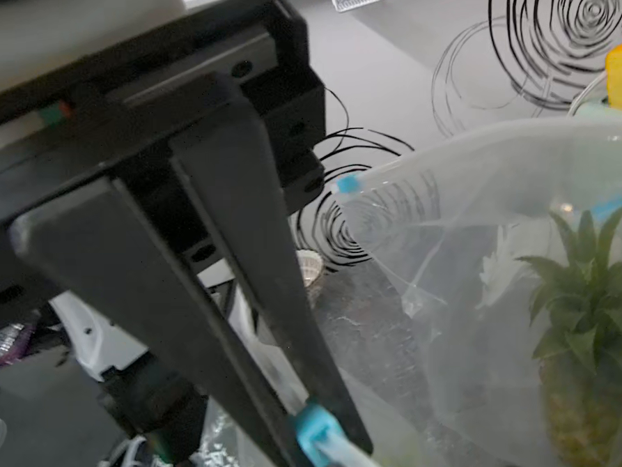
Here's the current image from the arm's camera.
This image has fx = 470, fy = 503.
Operator: Say the depth of point (522, 70). Use mm.
Robot: 689
Operator: how much farther is point (24, 410) compared to point (460, 287)
Use mm.
Robot: 459
Operator: Please report the distance between the lens and point (562, 328). Use mm.
Robot: 288
Operator: Does point (244, 414) lie farther from the camera than point (564, 251)? (yes/no)
Robot: No
Operator: Between point (522, 70) and point (62, 245), what's the distance, in mm?
Robot: 745
